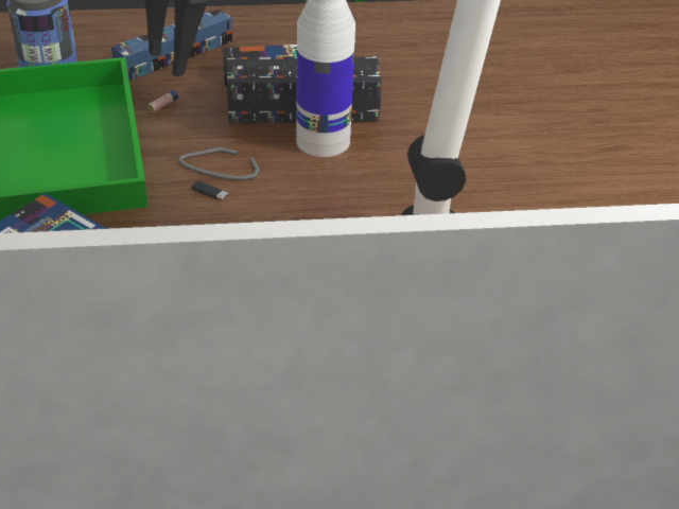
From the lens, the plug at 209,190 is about 1.38m away.
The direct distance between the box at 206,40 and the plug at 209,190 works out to 0.37m.
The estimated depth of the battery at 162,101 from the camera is 1.53m.
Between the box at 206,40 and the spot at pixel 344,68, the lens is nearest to the spot at pixel 344,68.
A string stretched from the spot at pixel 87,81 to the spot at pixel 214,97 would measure 0.19m.
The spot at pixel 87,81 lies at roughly 1.57m from the camera.
